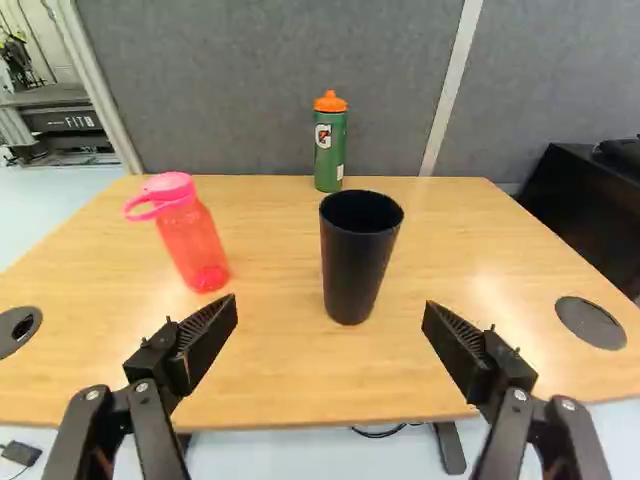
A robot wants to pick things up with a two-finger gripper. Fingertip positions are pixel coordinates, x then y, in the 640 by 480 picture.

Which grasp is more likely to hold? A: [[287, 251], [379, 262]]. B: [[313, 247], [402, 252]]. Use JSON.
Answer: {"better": "B", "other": "slips"}

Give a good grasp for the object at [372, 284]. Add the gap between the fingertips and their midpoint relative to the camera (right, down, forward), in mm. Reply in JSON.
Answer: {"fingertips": [[315, 248], [402, 248]], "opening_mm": 90, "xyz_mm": [30, -3, 245]}

